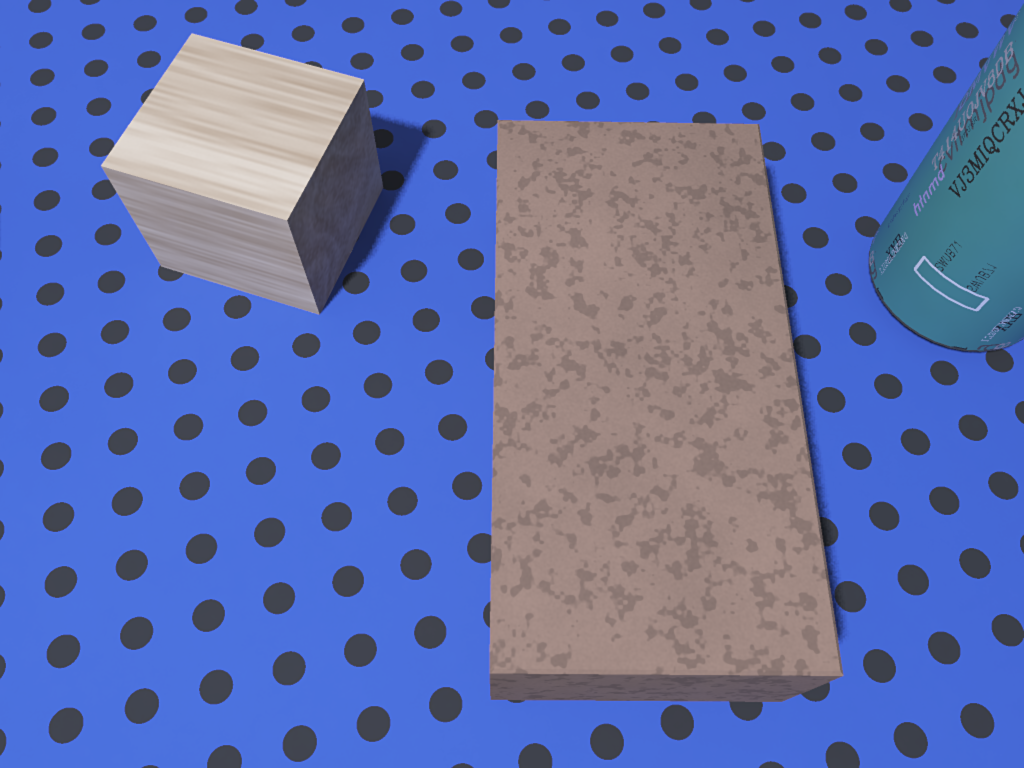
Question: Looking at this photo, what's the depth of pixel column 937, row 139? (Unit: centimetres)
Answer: 23.3

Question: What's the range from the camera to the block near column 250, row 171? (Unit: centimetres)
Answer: 22.9

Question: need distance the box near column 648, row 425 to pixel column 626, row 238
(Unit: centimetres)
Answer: 5.1

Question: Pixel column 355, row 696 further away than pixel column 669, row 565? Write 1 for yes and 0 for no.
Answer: 1

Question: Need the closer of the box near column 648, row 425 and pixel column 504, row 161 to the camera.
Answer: box near column 648, row 425

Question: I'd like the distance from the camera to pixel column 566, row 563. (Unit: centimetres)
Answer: 18.7

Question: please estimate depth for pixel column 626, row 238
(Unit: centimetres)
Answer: 22.3

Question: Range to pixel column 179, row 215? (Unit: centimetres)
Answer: 23.8

